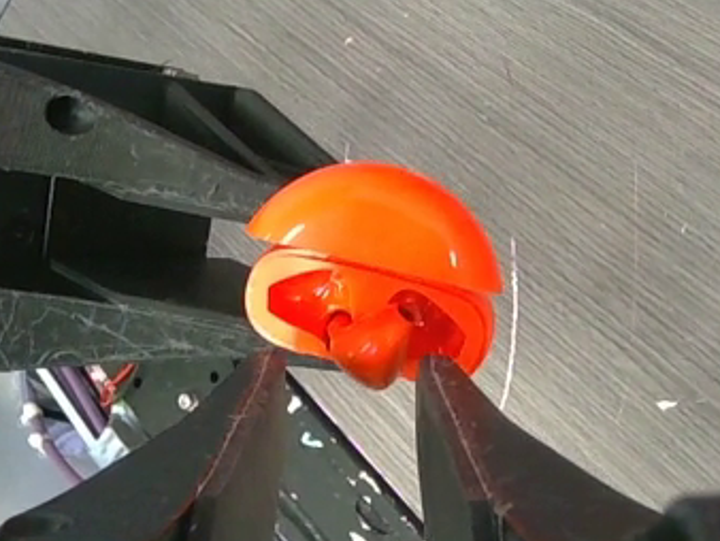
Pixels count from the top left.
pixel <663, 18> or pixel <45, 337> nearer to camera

Pixel <45, 337> is nearer the lens.

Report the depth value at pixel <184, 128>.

It's roughly 19.6 centimetres from the lens.

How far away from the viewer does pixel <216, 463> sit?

Maybe 9.2 centimetres.

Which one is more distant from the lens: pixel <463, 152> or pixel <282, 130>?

pixel <463, 152>

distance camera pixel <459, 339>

It's roughly 15.8 centimetres from the lens.

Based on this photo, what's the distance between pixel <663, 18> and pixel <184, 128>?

approx 24.1 centimetres

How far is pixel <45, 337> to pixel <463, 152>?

Estimated: 25.6 centimetres.

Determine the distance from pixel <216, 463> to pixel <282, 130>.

approx 13.0 centimetres

